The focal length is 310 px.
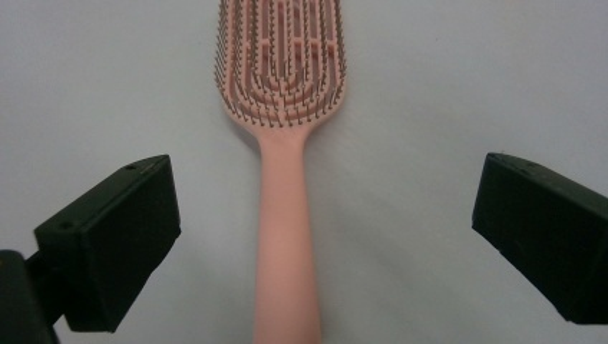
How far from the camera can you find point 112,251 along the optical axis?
0.07 meters

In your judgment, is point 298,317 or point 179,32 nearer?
point 298,317

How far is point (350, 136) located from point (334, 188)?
0.102 ft

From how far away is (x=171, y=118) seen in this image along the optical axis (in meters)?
0.18

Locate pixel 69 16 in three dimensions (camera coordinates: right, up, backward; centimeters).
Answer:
(-15.2, 10.1, -20.1)

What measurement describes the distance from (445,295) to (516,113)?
110 mm

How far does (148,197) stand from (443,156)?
0.15 m

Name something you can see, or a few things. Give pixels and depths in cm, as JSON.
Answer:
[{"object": "brush", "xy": [283, 144], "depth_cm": 15.4}]

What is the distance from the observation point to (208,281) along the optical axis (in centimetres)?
15.7

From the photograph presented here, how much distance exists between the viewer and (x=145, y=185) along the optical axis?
77 mm

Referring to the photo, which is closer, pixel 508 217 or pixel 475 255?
pixel 508 217

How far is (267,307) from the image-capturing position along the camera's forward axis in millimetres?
128

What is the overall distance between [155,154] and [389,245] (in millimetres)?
137

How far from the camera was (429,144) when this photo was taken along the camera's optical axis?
0.568ft

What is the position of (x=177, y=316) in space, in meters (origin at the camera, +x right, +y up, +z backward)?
(-0.062, -0.071, -0.153)

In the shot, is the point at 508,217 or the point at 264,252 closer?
the point at 508,217

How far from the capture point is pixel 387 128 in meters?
0.18

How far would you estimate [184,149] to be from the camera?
0.578ft
